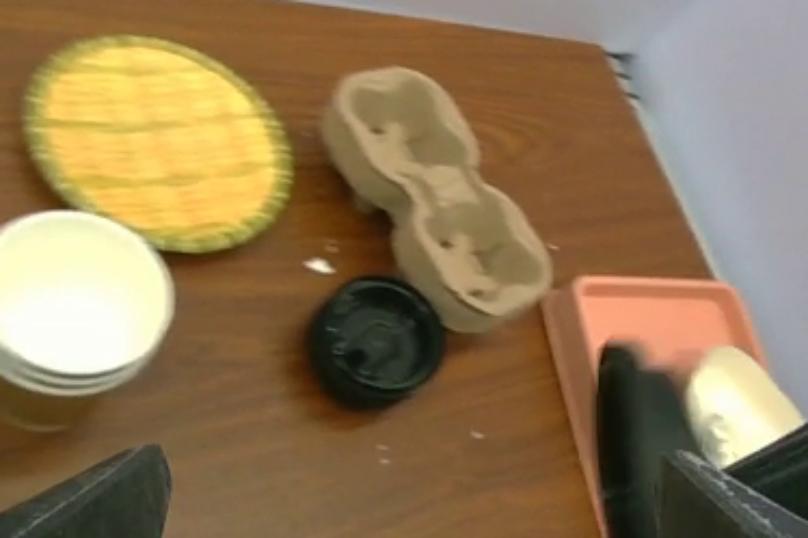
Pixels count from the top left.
(1) Knock the cup into the black lid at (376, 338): which way does the black lid go on camera, right or left?
[A] left
[B] right
Solution: [B]
(2) I want to add a text label beside the cup on its side facing the gripper. Should it go to the left or right of the cup?
[A] right
[B] left
Solution: [A]
(3) If this were one lens of a stereo pair, which would show the smaller disparity between left and right images: the cup or the black lid?
[A] the black lid
[B] the cup
Solution: [A]
(4) A helper must lay a rope straight from the camera to one object. Which requires the shortest rope, the black lid or the cup?
[A] the black lid
[B] the cup
Solution: [B]
